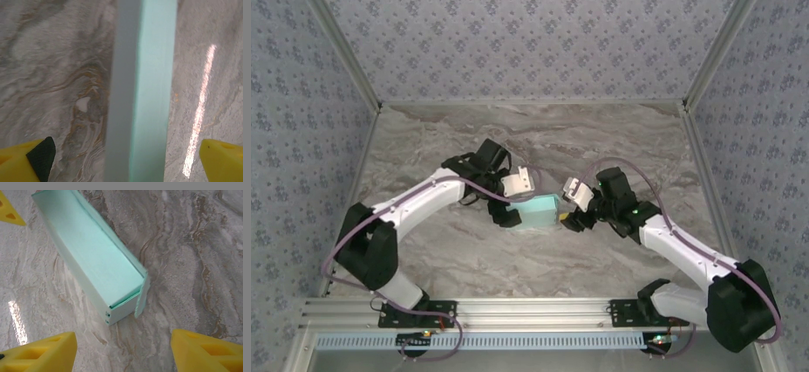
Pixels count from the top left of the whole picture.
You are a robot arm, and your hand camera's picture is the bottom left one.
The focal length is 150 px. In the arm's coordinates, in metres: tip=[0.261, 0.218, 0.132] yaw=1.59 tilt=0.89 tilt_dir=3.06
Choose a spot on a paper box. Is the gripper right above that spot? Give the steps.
Paper box: at (95, 262)
Where the gripper would land: (113, 344)
Offset right in the image ≈ -0.023 m
Offset up in the image ≈ 0.064 m
Image right, in the arm's axes = (cos(yaw), sin(yaw)) = (cos(1.59), sin(1.59)) = (-0.019, 1.000)
Image up, in the arm's axes = (-sin(yaw), cos(yaw)) = (-1.000, -0.019)
Move = offset right × image right + offset up × image up = -0.023 × (-0.019, 1.000) + 0.064 × (-1.000, -0.019) = (-0.064, -0.024) m
New position = tip + move = (0.261, 0.218) + (-0.064, -0.024) = (0.197, 0.194) m
Length of the move = √((-0.064)² + (-0.024)²) = 0.068 m
Lined up (within 0.02 m)? 0.068 ≥ 0.02, so no
